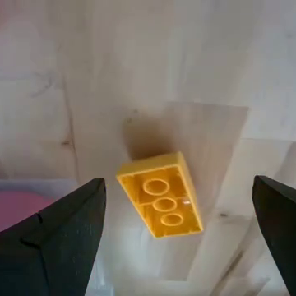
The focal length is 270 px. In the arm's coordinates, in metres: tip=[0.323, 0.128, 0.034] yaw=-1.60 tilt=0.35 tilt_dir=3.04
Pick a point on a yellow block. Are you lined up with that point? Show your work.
Yellow block: pixel (160, 195)
Spot straight below the gripper: (182, 129)
Error right in the picture ≈ -0.010 m
Error up in the picture ≈ -0.029 m
Picture right, in the arm's axes = (cos(yaw), sin(yaw)) = (cos(-1.60), sin(-1.60)) = (-0.029, -1.000)
Picture up, in the arm's axes = (-sin(yaw), cos(yaw)) = (1.000, -0.029)
Move = error right × picture right + error up × picture up = -0.010 × (-0.029, -1.000) + (-0.029) × (1.000, -0.029) = (-0.029, 0.011) m
New position = tip + move = (0.323, 0.128) + (-0.029, 0.011) = (0.294, 0.139) m
Length of the move = √((-0.029)² + 0.011²) = 0.031 m
Lined up (within 0.02 m)? 0.031 ≥ 0.02, so no
